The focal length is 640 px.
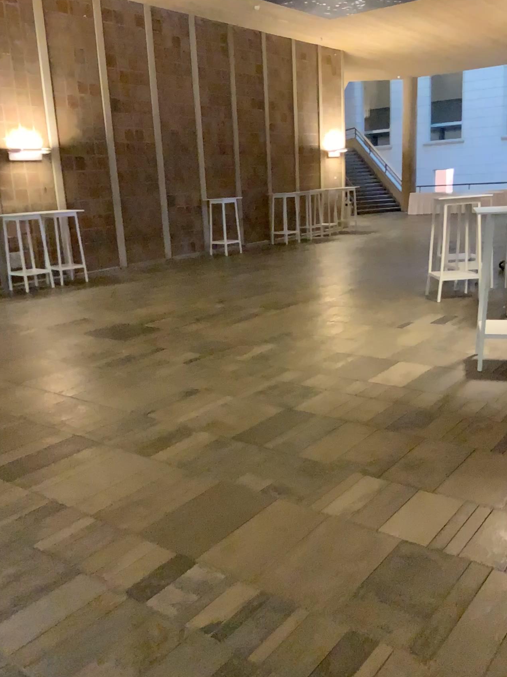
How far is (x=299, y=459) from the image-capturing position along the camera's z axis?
3491 mm

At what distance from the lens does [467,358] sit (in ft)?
16.4

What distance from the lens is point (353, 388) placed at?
461 centimetres

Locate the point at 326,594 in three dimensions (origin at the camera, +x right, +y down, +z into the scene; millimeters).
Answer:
(268, 940, 2345)

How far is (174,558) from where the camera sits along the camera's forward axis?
262 cm

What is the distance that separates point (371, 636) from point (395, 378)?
9.14 feet

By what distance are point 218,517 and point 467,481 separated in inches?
48.5

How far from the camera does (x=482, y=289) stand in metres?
4.72

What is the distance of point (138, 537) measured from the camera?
278 cm

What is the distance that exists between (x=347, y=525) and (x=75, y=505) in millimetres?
1319

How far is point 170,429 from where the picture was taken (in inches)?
157

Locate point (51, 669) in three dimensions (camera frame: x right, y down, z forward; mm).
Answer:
(-649, 1063, 2039)

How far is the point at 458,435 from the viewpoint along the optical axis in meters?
3.70

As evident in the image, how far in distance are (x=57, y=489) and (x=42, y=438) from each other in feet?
2.48

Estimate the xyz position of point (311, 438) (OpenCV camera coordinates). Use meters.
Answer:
(0.34, 0.59, 3.76)

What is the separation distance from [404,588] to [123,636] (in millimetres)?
1022

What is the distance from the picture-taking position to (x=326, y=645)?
6.87 ft

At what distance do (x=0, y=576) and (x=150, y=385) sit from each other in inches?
93.8
